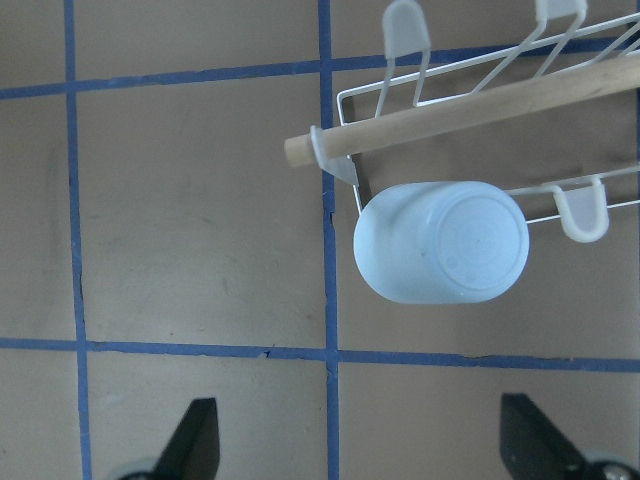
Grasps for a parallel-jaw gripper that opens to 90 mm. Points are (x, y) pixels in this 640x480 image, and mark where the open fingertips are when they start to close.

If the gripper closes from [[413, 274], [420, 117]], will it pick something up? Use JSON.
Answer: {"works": false, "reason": "finger_hits_object"}

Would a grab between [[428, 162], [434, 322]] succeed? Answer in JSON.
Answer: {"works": true}

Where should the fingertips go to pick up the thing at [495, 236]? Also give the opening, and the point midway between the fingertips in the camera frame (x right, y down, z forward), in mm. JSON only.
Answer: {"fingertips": [[430, 163], [432, 321]], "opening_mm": 82, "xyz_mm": [57, 2, 243]}

